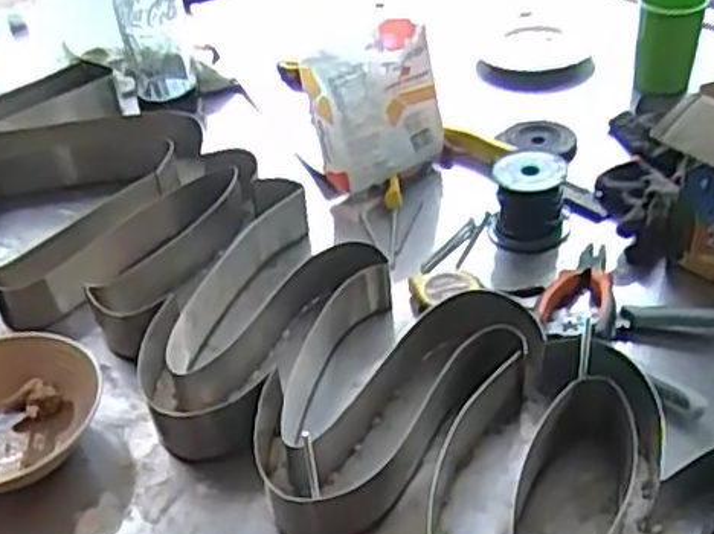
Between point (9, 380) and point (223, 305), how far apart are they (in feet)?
0.729

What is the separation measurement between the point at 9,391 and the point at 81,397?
0.197 feet

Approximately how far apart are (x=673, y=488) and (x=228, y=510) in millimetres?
323

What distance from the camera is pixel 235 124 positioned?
118.1cm

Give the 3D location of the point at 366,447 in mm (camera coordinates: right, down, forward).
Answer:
(8, 145, 716)

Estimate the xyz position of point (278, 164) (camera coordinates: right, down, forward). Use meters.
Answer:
(-0.098, -0.124, 1.143)

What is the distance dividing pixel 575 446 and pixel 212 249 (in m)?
0.411

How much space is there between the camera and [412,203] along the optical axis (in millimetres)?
995

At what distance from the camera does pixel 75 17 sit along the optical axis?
1.374 m

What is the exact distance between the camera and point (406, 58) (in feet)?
3.204

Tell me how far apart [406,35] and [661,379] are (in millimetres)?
450

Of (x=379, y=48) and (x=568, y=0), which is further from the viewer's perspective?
(x=568, y=0)

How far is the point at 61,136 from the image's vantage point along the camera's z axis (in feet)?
3.598

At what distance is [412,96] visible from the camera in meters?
1.002

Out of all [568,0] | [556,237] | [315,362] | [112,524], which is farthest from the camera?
[568,0]

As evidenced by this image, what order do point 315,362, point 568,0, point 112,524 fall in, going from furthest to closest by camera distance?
point 568,0, point 315,362, point 112,524

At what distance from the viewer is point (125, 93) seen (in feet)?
3.956

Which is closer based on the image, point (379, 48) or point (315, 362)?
point (315, 362)

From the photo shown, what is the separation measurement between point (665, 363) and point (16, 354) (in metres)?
0.549

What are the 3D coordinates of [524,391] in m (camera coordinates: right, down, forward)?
(0.136, 0.102, 0.741)

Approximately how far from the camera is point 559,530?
64.0 centimetres

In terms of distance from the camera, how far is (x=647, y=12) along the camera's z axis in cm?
112.0
